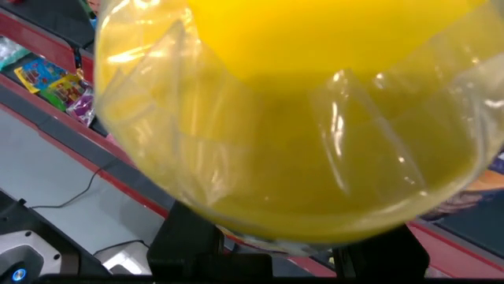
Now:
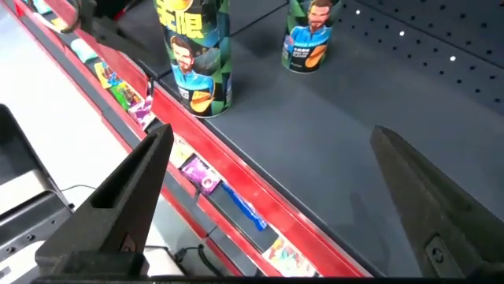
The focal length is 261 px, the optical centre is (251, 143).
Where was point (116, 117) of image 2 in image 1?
[56, 126]
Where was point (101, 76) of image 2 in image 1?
[26, 82]
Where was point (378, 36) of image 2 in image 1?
out of view
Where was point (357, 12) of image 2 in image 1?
out of view
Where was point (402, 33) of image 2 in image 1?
out of view
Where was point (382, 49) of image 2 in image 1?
out of view
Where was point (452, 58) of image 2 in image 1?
out of view
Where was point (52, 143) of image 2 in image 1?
out of view
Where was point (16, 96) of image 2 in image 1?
out of view
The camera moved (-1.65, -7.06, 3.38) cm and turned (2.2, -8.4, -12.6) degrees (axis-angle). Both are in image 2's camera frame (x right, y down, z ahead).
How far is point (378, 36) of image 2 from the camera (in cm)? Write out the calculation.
In image 1: out of view, so can't triangulate
Depth by eye: about 40.0 cm
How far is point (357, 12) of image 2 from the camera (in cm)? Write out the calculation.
In image 1: out of view, so can't triangulate
Depth by eye: about 40.0 cm
